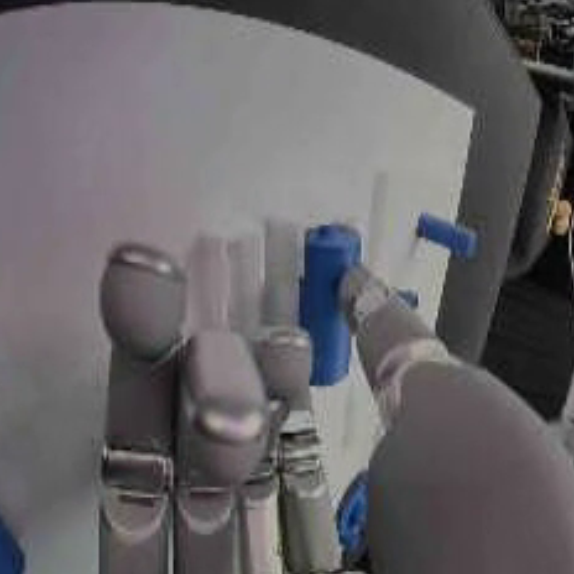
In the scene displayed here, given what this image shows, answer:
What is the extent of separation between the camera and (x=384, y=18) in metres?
0.18

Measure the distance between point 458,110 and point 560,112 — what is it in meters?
1.27

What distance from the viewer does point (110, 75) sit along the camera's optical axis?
3.84 inches

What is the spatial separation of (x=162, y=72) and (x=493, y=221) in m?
0.49

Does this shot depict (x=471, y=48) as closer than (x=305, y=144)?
No

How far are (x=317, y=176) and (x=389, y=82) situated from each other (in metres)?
0.08

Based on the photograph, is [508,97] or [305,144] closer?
[305,144]

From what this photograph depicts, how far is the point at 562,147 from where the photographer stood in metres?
1.10

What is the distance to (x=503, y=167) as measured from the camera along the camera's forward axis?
0.42 m

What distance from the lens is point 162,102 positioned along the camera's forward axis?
112 millimetres

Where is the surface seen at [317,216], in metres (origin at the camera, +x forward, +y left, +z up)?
(0.179, -0.016, 0.031)

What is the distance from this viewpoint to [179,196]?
0.12m

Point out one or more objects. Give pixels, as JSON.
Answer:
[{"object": "board", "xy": [30, 191]}]

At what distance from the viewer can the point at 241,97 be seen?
0.13 m

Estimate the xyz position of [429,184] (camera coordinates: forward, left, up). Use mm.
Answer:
(257, -113, 72)

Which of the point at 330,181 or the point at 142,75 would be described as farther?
the point at 330,181

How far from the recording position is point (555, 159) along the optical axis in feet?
3.57

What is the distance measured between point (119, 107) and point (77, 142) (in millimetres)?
16
